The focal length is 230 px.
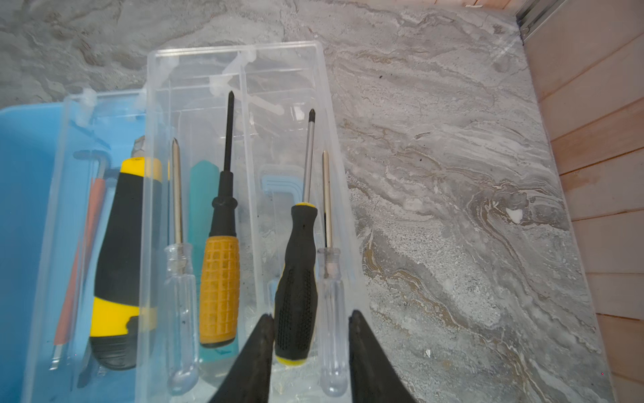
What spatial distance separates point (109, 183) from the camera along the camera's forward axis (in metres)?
0.265

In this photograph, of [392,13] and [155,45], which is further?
[392,13]

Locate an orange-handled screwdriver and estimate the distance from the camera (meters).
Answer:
(220, 290), 0.125 meters

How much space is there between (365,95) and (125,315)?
33.5cm

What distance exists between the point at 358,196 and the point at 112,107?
0.860 ft

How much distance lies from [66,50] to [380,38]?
1.469 ft

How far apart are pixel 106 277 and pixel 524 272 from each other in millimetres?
415

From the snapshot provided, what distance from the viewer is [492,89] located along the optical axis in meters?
0.329

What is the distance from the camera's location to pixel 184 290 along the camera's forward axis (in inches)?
5.14

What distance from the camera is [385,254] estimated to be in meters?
0.262

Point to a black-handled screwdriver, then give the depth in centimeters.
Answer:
(296, 279), 12.8 centimeters

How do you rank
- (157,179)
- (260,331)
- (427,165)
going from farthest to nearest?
(427,165) > (157,179) > (260,331)

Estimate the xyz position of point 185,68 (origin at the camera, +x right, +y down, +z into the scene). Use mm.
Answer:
(-91, -92, 171)

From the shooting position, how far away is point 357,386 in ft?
0.238

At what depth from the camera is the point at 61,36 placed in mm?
316

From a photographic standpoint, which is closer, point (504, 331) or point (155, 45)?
point (504, 331)

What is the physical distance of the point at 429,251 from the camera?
0.266 m

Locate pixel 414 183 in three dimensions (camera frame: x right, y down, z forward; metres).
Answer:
(0.137, -0.018, 0.286)

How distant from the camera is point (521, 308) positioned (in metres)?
0.255
